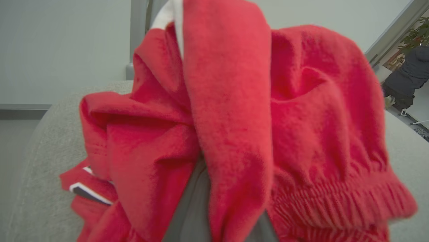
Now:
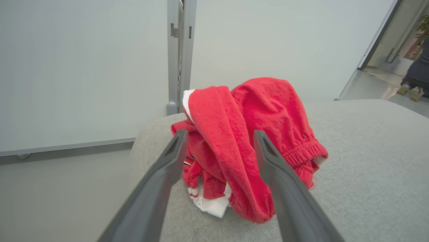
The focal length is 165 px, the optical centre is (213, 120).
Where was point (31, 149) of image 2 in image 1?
out of view
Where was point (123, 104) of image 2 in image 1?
[58, 55]
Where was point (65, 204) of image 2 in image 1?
out of view
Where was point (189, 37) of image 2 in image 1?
out of view
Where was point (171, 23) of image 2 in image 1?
out of view
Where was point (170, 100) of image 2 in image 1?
[132, 61]
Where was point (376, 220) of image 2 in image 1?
out of view
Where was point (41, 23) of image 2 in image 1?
out of view
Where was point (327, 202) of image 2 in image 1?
out of view
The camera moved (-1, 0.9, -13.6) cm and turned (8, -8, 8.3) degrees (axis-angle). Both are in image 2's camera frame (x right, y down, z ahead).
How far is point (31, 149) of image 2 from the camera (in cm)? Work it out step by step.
Match in image 1: out of view, so can't triangulate
Depth ≈ 54.3 cm
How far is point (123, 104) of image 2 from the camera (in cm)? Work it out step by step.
Match in image 1: (58, 55)
Lens distortion: too large to triangulate
Depth ≈ 57.1 cm
